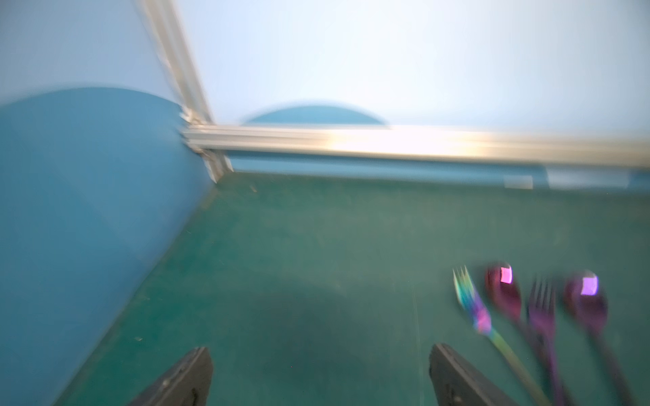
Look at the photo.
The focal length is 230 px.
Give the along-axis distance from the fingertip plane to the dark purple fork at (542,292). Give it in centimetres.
12.2 centimetres or so.
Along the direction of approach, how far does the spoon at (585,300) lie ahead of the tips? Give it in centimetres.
10.4 centimetres along the approach axis.
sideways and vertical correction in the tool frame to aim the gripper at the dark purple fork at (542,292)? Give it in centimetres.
It's 24.5 centimetres right and 10.4 centimetres down in the gripper's frame.
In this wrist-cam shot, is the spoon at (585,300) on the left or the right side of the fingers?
Hmm, right.
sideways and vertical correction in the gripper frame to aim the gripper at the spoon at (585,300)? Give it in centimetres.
In the tool frame, pointing the fingers straight at the spoon at (585,300) calls for a shift of 27.0 centimetres right and 9.6 centimetres down.
